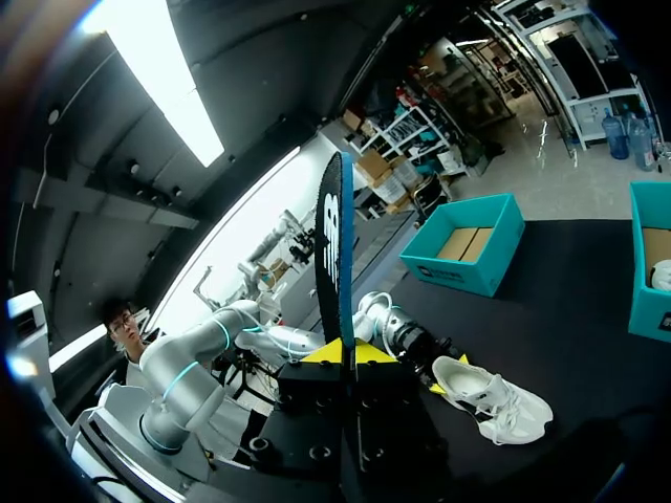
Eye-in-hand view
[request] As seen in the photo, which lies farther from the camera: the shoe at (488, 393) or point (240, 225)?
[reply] point (240, 225)
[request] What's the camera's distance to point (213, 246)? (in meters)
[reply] 4.08 meters
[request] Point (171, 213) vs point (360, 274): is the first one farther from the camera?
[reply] yes
